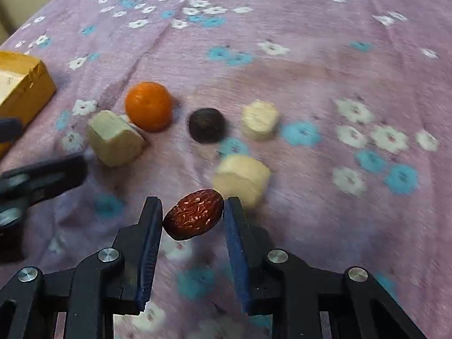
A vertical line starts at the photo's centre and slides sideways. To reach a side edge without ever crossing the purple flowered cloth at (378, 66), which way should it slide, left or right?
left
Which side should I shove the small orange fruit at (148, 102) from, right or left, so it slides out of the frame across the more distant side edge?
left
